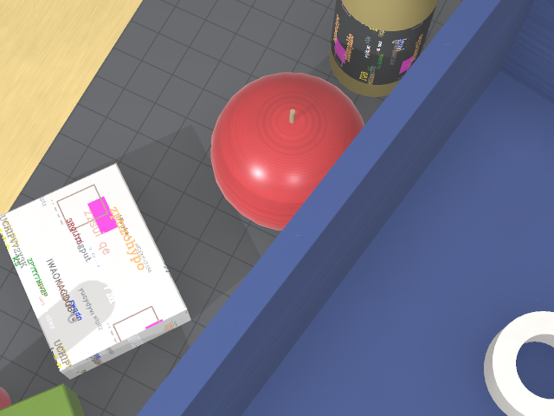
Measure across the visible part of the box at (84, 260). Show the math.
Real size ~ 9.0 cm
Edges: (52, 192), (128, 350)
Apparent size = sqrt((128 - 52)**2 + (350 - 192)**2) = 175 px
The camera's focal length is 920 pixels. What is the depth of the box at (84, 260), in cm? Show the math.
Distance from the camera = focal length * real size / apparent size = 920 * 9.0 / 175 = 47.3 cm
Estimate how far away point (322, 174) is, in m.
0.437
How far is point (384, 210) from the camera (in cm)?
45.2
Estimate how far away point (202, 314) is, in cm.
48.1
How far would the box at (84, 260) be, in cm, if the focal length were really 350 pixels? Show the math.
Distance from the camera = focal length * real size / apparent size = 350 * 9.0 / 175 = 18.0 cm
